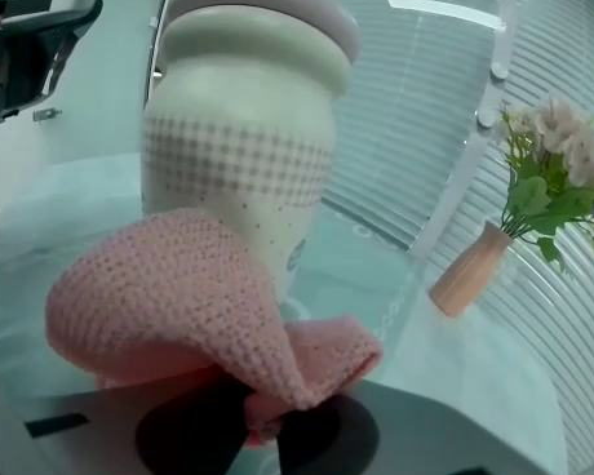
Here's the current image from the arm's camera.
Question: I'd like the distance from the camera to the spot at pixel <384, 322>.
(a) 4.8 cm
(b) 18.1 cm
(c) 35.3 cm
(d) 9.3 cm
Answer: b

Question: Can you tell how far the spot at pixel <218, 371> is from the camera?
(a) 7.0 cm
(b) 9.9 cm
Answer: a

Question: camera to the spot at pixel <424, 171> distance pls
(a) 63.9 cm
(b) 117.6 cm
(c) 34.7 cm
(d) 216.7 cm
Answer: c

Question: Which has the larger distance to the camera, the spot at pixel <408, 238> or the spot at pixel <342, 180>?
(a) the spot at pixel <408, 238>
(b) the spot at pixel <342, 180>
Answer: b

